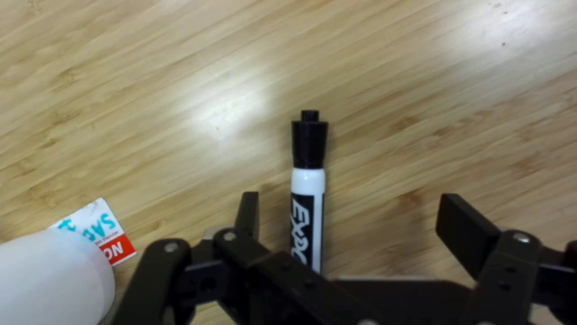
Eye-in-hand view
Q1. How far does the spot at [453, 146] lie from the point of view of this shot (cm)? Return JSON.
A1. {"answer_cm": 16.6}

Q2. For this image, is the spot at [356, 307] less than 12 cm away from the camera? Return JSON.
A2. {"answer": true}

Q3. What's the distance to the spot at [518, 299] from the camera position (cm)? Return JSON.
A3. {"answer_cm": 7.9}

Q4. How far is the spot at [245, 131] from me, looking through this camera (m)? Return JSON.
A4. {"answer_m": 0.170}

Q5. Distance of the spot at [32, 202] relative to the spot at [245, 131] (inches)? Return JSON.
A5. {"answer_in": 4.9}

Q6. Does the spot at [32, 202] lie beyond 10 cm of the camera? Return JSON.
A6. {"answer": true}

